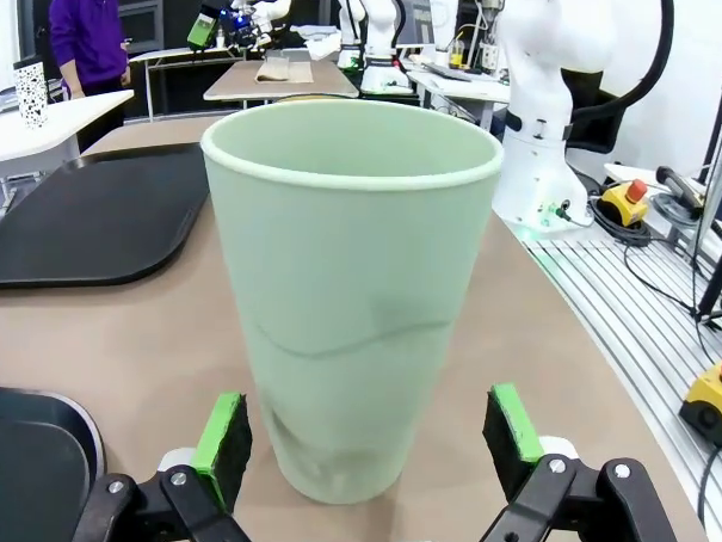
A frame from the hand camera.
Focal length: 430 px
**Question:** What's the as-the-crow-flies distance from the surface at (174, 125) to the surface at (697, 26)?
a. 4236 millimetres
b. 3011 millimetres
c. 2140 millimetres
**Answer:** b. 3011 millimetres

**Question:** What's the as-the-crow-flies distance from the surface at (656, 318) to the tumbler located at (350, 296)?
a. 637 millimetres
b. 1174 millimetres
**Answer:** a. 637 millimetres

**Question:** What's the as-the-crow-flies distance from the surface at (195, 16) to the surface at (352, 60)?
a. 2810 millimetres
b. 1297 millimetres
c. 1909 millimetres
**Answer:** a. 2810 millimetres

